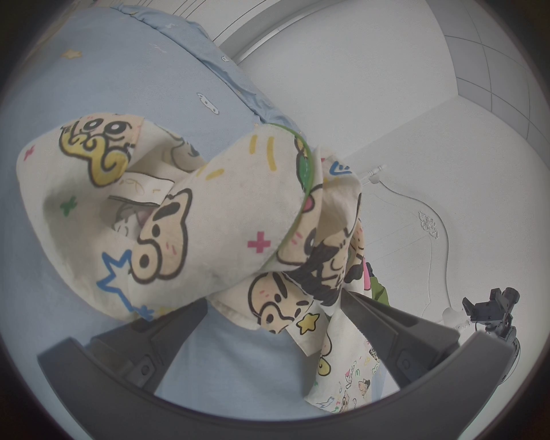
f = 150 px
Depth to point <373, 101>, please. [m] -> Looks like 1.116 m.
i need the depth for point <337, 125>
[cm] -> 137.2 cm, roughly.
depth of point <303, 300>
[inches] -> That's 3.2 in.
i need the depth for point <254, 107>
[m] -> Looks like 0.428 m.
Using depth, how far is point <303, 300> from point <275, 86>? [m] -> It's about 1.636 m.
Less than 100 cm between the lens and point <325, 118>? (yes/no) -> no
